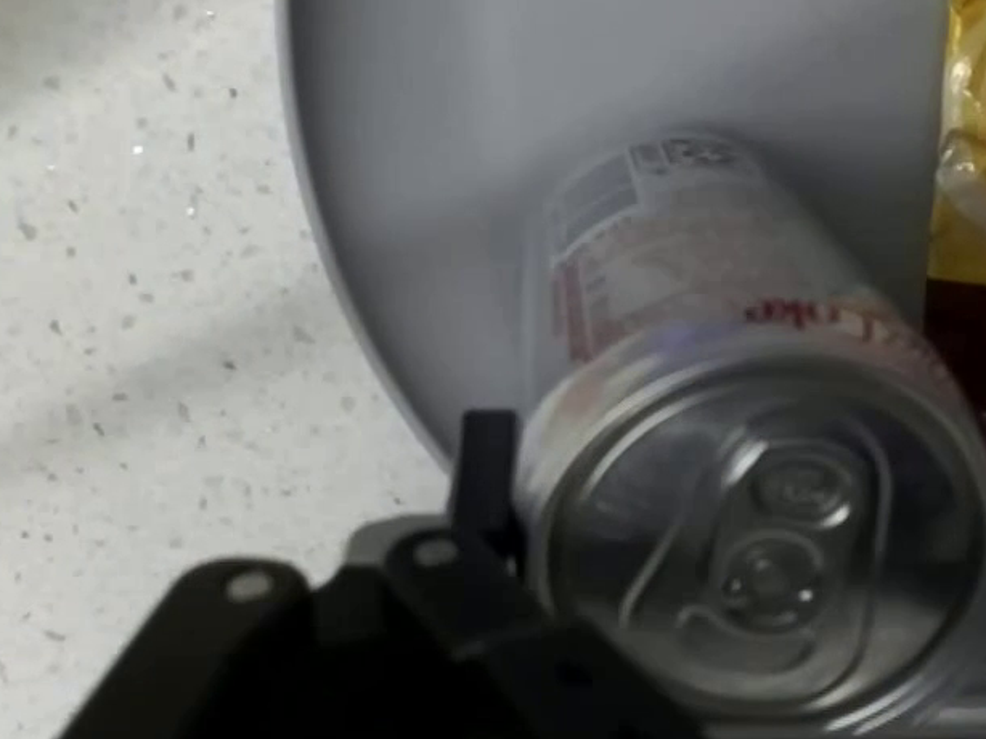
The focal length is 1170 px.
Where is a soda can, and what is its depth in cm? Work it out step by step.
Position in the image: (765, 513)
Edge pixels: (519, 464), (969, 409)
Span in the image = sqrt((969 - 519)**2 + (464 - 409)**2) = 453 px
Physical span ~ 5.2 cm
Depth = focal length * physical span / span in the image = 1170 * 5.2 / 453 = 13.4 cm
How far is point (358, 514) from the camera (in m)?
0.247
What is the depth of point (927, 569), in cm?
13.8
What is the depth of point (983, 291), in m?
0.216
